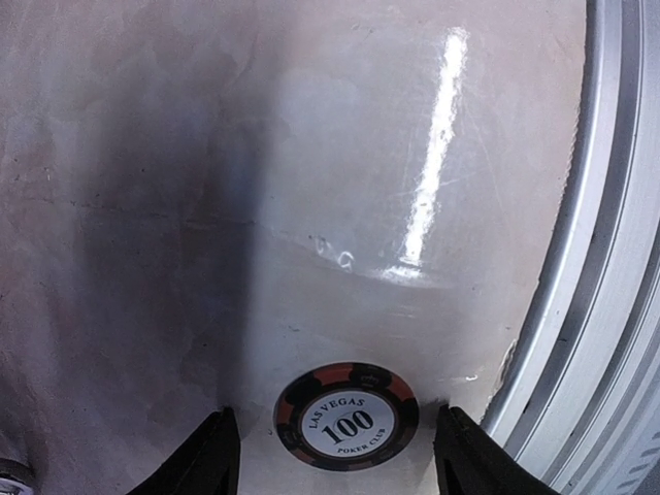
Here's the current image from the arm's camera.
Determine whether the spot at x=134, y=152 is located at a distance greater than 10 cm from the camera.
nope
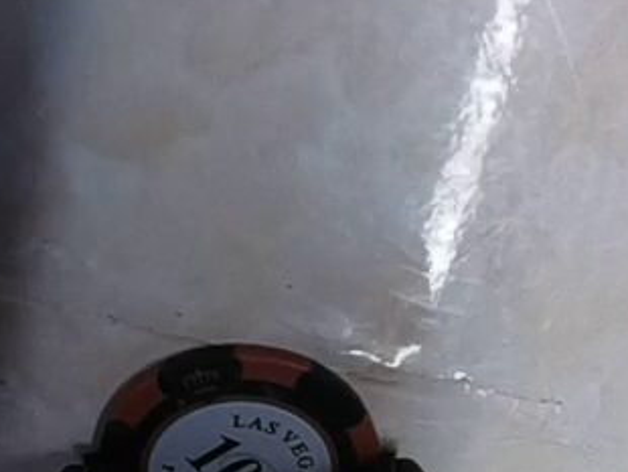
Determine whether the spot at x=475, y=343 is located at a distance greater than 5 cm from the camera.
yep
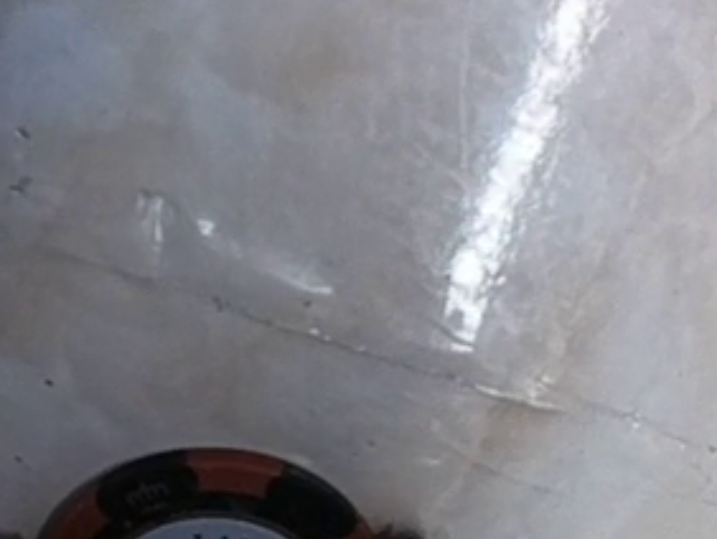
Determine whether the spot at x=547, y=423 is located at a distance greater than 21 cm from the camera.
nope
